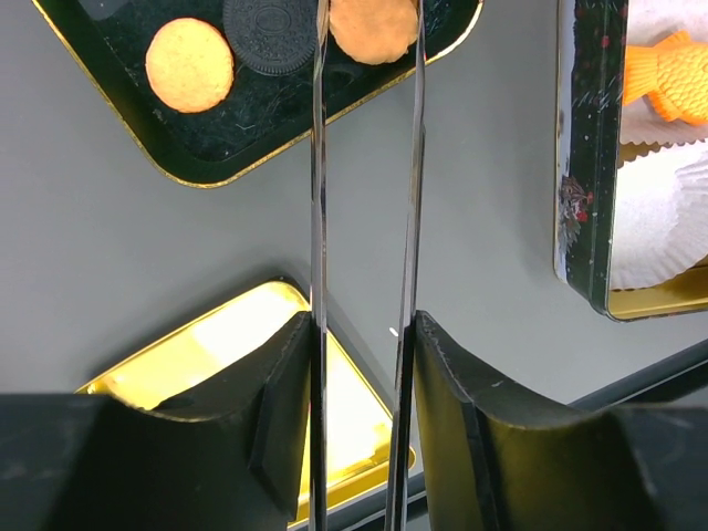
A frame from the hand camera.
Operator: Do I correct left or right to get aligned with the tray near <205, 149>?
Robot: Aligning the TCP with the tray near <205, 149> requires a shift to the left.
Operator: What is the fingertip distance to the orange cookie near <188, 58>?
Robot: The orange cookie near <188, 58> sits 15.7 cm from the gripper's fingertips.
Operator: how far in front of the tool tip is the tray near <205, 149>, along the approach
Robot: The remaining forward travel before the fingers are even with the tray near <205, 149> is 11.5 cm.
